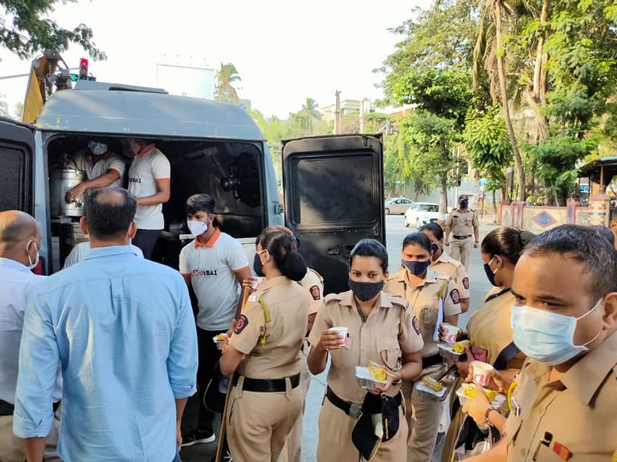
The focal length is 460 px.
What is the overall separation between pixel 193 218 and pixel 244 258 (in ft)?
1.54

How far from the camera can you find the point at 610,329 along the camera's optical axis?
114cm

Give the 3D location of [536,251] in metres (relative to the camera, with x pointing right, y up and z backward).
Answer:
(0.59, -0.05, -1.20)

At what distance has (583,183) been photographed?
24.7m

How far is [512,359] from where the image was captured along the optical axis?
2051mm

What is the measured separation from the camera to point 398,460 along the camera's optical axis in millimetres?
2201

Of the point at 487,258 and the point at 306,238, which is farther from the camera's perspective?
the point at 306,238

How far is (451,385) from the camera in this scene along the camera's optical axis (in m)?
2.82

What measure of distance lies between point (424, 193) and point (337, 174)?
107 ft

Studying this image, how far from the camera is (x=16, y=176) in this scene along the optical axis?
8.67 ft

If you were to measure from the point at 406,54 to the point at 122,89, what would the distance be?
18.4m

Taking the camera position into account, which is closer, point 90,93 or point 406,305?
point 406,305

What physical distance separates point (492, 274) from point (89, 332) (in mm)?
1905

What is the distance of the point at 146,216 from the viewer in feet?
12.5

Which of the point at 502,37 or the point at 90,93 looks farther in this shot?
the point at 502,37

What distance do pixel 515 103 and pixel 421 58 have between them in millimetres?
4562

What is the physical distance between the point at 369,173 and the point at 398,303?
256cm

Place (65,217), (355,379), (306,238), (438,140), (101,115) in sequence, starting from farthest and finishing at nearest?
1. (438,140)
2. (306,238)
3. (65,217)
4. (101,115)
5. (355,379)

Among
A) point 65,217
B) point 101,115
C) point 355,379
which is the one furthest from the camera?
point 65,217

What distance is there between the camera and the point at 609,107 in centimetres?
1514

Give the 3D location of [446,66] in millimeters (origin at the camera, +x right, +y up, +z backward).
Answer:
(6027, 7232, -20139)

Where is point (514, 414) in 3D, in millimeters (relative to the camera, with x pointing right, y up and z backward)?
(627, -559, -1407)

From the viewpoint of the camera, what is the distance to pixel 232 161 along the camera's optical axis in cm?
469
